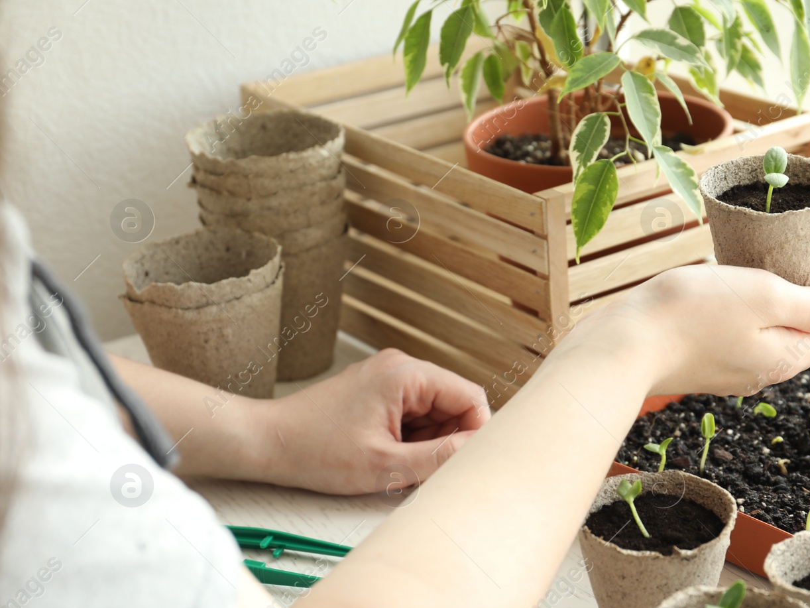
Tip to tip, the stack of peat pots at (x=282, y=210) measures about 155 millimeters.
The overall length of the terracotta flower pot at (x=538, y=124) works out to 160 millimeters.
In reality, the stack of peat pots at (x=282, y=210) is 82 millimeters wide.
